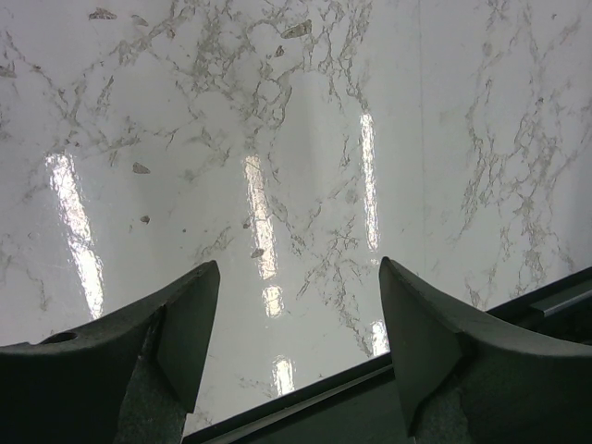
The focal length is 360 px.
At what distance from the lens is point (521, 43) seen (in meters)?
0.352

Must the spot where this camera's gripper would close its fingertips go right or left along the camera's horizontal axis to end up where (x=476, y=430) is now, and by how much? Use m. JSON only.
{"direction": "right", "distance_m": 0.036}

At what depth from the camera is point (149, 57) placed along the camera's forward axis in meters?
0.225

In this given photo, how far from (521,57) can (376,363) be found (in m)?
0.337

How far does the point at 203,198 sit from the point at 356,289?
16.1 cm

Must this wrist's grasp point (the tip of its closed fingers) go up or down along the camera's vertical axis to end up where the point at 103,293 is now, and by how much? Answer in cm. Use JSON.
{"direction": "down", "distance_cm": 2.9}

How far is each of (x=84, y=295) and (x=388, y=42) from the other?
0.295 metres

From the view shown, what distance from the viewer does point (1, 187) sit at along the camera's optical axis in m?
0.208

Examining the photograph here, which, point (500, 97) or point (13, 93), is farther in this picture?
point (500, 97)

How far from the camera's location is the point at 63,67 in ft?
0.684

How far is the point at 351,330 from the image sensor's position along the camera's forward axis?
340mm

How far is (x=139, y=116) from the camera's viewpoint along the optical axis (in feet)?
0.754

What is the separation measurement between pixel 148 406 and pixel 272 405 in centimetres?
26.8

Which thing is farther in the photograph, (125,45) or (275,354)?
(275,354)

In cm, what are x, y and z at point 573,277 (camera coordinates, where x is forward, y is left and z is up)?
(48.2, -36.5, -7.2)

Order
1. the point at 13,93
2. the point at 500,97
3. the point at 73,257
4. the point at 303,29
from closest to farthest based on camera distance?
the point at 13,93 < the point at 73,257 < the point at 303,29 < the point at 500,97

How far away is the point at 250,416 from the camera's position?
31.4 centimetres

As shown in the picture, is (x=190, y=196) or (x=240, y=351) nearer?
(x=190, y=196)

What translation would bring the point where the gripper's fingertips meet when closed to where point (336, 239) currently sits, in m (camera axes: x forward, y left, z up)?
(0.162, -0.032, 0.005)

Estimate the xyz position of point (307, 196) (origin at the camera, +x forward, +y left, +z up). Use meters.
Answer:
(0.291, -0.005, 0.022)

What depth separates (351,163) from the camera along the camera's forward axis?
301mm

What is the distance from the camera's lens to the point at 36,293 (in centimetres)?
22.7

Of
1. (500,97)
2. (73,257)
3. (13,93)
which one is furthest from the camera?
(500,97)

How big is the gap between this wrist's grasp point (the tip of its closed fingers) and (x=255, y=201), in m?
0.134

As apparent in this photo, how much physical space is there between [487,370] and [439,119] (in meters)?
0.309

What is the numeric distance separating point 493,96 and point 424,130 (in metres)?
0.091

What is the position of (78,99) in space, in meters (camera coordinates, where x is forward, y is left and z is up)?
(0.215, 0.134, 0.074)
